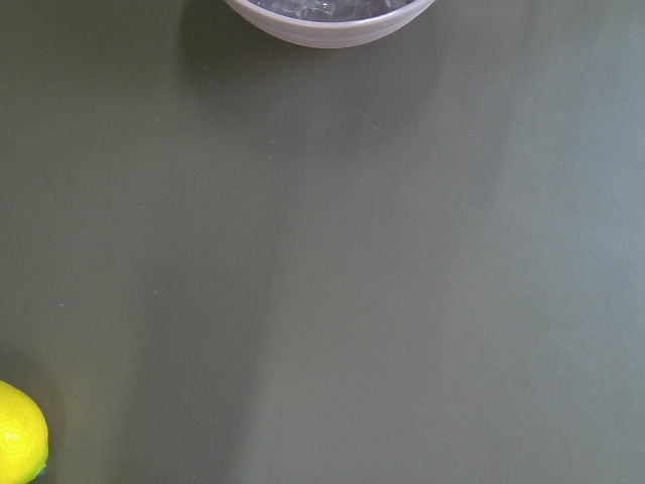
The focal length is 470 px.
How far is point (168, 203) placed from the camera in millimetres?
357

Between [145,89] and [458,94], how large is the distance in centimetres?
24.2

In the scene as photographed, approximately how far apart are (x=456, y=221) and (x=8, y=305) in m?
0.35

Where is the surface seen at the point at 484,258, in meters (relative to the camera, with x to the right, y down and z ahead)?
(0.122, 0.014, 0.355)

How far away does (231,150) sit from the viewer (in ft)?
1.18

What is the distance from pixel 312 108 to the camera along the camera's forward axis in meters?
0.36

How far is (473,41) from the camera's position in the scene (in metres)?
0.36

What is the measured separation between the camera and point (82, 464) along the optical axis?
34.7 centimetres

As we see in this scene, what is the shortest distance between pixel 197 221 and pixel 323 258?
0.10 metres

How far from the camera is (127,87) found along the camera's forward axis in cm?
36.1

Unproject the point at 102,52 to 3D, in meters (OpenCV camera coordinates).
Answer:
(-0.172, -0.146, 0.362)

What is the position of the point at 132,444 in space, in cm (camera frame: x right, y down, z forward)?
(-14.3, 15.2, 34.8)

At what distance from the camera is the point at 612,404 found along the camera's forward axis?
1.146 feet

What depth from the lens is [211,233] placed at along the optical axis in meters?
0.36

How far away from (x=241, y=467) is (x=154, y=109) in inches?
11.01

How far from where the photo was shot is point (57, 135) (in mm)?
359

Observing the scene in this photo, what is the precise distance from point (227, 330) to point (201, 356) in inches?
1.09

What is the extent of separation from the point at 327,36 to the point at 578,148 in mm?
216
